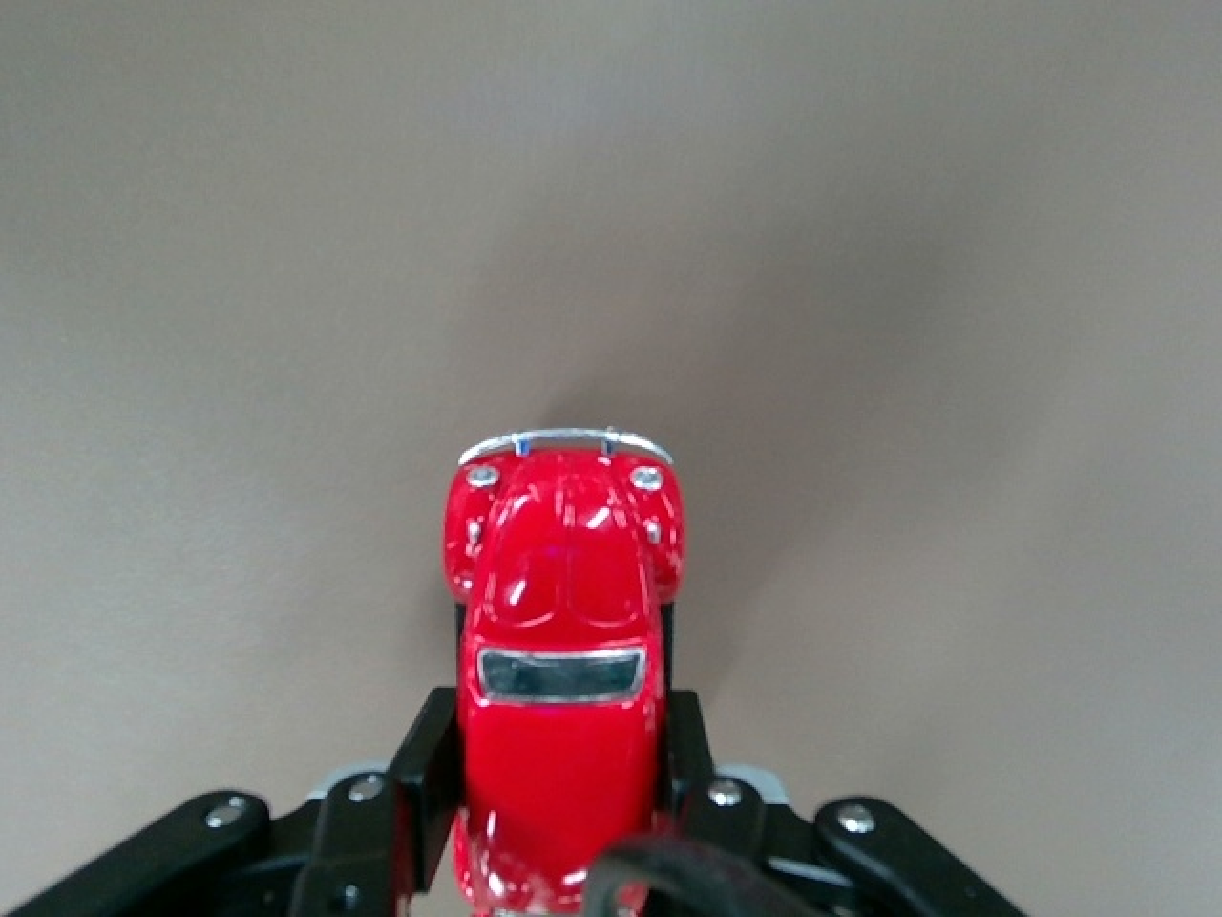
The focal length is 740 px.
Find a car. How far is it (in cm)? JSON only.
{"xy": [562, 553], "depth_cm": 13.5}
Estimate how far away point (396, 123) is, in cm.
17.8
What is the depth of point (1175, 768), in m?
0.24
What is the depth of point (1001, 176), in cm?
20.3
